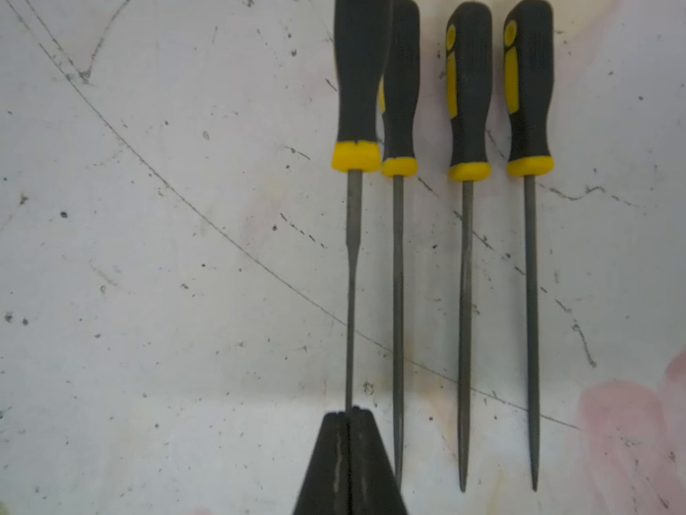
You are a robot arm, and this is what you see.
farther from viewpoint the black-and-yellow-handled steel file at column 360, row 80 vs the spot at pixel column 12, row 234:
The spot at pixel column 12, row 234
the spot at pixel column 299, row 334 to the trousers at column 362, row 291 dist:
Can't see any trousers
